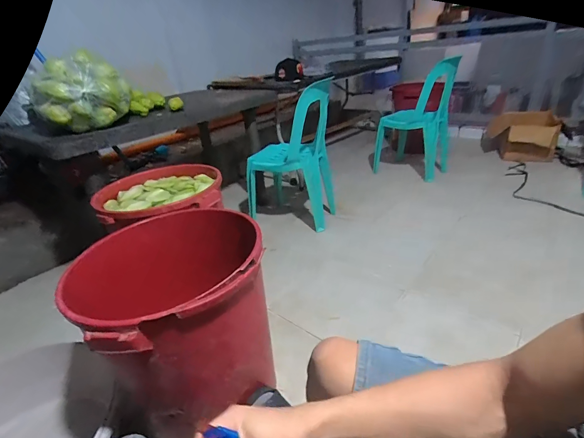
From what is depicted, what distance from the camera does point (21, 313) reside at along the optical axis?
5.260ft

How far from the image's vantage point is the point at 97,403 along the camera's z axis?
1.01 meters

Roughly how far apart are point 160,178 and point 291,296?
0.73 metres

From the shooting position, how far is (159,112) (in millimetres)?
1542

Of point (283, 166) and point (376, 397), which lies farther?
point (283, 166)

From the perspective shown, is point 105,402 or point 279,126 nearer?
point 105,402

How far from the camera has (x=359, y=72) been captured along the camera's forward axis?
2.52 meters

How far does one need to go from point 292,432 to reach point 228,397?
48.5cm

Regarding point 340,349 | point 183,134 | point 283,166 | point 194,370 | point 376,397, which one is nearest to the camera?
point 376,397

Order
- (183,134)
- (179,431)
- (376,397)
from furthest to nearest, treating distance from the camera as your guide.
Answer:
(183,134) → (179,431) → (376,397)

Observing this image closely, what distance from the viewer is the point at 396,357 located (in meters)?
0.47

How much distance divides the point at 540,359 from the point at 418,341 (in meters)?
1.00

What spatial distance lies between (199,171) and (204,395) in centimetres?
82.4

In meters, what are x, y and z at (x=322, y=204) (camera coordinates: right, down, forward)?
(0.186, -0.088, 1.987)

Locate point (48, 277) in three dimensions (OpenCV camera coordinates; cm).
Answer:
(-127.3, 30.6, 169.0)

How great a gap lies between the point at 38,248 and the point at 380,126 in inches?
89.13

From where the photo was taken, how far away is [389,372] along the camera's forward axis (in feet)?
1.48

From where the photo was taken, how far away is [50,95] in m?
1.12

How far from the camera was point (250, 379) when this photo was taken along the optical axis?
31.17 inches

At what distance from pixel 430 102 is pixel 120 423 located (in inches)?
92.43

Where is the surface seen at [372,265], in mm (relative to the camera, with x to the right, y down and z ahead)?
(364, 211, 1459)

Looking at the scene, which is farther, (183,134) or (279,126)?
(183,134)

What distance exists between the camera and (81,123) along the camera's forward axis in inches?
47.61
